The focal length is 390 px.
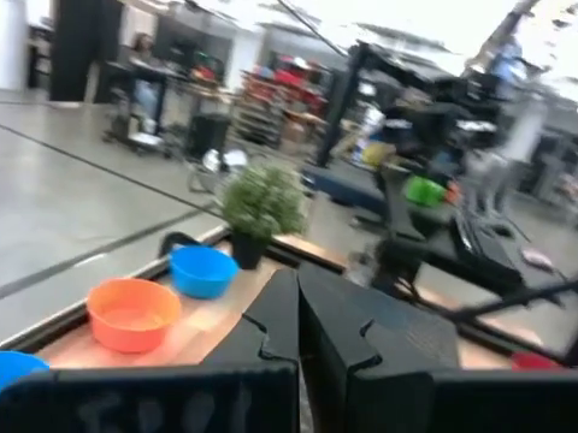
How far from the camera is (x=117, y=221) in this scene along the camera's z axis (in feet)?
7.42

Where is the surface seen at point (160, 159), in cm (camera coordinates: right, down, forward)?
(-112.8, -50.2, 335.8)

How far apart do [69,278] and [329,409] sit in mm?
1942

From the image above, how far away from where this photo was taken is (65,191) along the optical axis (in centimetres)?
242.7

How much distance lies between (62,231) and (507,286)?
207.9cm

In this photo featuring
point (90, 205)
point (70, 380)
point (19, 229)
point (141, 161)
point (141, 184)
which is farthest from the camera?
point (141, 161)

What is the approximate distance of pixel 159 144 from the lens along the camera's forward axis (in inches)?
140.57

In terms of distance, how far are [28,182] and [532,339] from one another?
2765 millimetres

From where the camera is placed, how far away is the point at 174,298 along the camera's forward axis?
48.5 cm

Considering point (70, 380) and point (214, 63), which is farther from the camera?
point (214, 63)

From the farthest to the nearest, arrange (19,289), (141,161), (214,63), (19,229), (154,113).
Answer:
(214,63) > (154,113) > (141,161) > (19,229) > (19,289)

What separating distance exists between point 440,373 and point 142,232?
7.683 ft

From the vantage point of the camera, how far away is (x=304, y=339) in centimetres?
8.8

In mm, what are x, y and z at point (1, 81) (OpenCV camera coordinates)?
(-3014, -1424, 3879)

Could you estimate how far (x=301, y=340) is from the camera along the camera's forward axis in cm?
8.8

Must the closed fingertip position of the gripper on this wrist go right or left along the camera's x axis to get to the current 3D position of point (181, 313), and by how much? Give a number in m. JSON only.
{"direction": "left", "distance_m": 0.145}

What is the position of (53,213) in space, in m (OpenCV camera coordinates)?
(-1.364, -0.018, 2.164)

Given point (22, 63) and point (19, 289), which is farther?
point (22, 63)

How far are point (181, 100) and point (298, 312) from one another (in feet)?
12.86

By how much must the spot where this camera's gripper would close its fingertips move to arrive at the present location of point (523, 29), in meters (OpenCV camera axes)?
(0.330, -0.288, 0.466)

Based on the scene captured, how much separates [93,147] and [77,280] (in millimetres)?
1896

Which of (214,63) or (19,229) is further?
(214,63)

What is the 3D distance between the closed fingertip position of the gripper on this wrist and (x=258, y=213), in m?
0.65

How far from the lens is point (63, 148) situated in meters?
3.05

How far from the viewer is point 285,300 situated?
85 millimetres

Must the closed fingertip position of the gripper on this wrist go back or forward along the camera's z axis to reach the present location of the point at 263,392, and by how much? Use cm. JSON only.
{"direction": "back", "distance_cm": 7.4}

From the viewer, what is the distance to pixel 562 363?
23.88 inches
